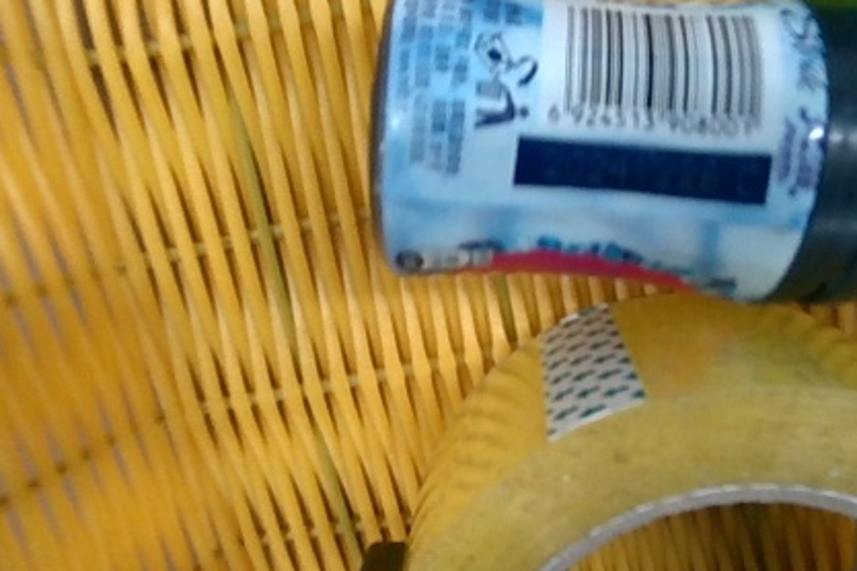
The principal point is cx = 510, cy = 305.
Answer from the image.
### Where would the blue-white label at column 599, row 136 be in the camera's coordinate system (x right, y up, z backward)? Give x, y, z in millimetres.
(12, 24, -112)

